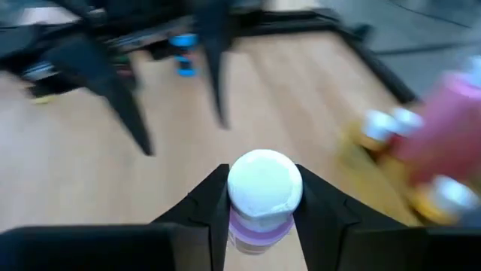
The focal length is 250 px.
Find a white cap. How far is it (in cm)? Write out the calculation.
Position in the image: (264, 181)
Edge pixels: (264, 150), (264, 231)
Size in the image = 231 - 150 = 81 px
Physical size ≈ 3.0 cm
Depth = focal length * physical size / size in the image = 250 * 3.0 / 81 = 9.3 cm
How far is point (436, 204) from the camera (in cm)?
24.0
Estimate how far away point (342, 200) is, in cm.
7.2
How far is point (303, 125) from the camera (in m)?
0.407
